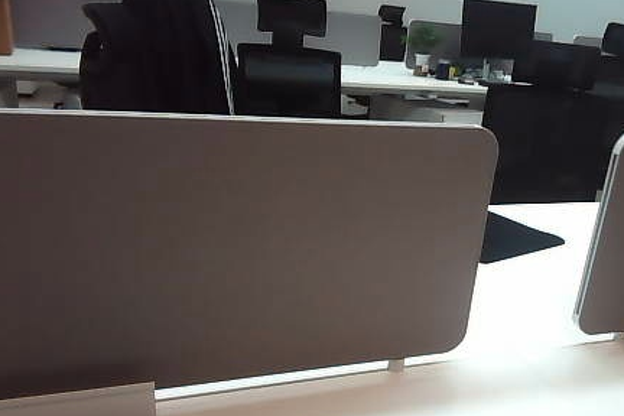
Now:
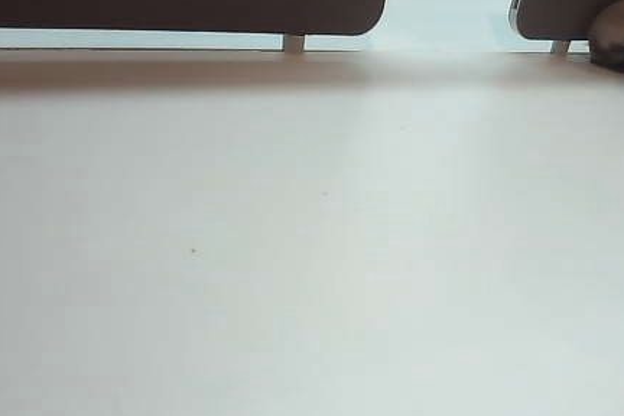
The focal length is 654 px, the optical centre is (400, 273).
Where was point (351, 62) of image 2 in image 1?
[443, 375]
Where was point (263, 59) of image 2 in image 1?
[372, 382]
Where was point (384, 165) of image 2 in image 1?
out of view
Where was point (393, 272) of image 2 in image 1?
out of view
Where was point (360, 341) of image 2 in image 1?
out of view
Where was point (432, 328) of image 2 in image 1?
out of view
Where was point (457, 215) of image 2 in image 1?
out of view
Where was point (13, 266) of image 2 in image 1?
out of view
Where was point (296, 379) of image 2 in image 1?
out of view
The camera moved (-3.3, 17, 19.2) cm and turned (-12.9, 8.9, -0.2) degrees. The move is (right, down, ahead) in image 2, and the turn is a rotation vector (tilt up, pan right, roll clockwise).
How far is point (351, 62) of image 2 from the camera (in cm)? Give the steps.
Match in image 1: (443, 375)
Lens distortion: small
Without the rotation = (443, 375) rotated by (12.9, -8.9, 0.2) degrees = (341, 227)
Shift in y = 227 - 62 = 165 px
Pixels from centre = 227 - 273 = -46 px
Depth = (focal length * move down - pixels from centre * move ahead) / shift = (654 * 17 - (-46) * 19.2) / 165 = (11118 - (-883.2)) / 165 = 12001.2 / 165 = 72.7 cm
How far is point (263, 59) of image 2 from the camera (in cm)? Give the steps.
Match in image 1: (372, 382)
Lens distortion: small
Without the rotation = (372, 382) rotated by (12.9, -8.9, 0.2) degrees = (269, 234)
Shift in y = 234 - 59 = 175 px
Pixels from centre = 234 - 273 = -39 px
Depth = (focal length * move down - pixels from centre * move ahead) / shift = (654 * 17 - (-39) * 19.2) / 175 = (11118 - (-748.8)) / 175 = 11866.8 / 175 = 67.8 cm
